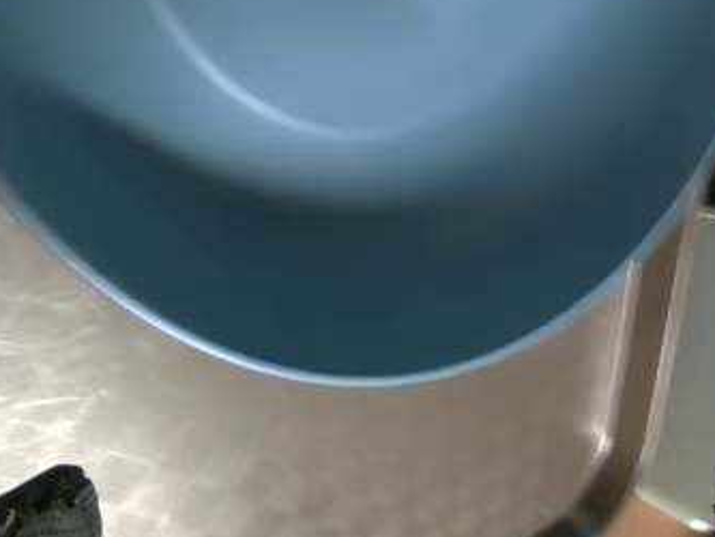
delta depth point (613, 351) vs point (16, 434)?
Options: 3.5 cm | 12.3 cm | 6.6 cm
Answer: 12.3 cm
delta depth point (351, 213) vs point (127, 301)?
Options: 3.0 cm | 6.7 cm
Answer: 6.7 cm
delta depth point (643, 387) vs point (617, 11)?
Options: 16.8 cm | 9.7 cm
Answer: 9.7 cm
Give me the range from the camera to point (275, 490).
Options: 20.3 cm | 38.6 cm
Answer: 20.3 cm
What is the distance between point (275, 490) and point (127, 301), measured point to point?
Options: 19.8 cm | 11.6 cm
Answer: 11.6 cm
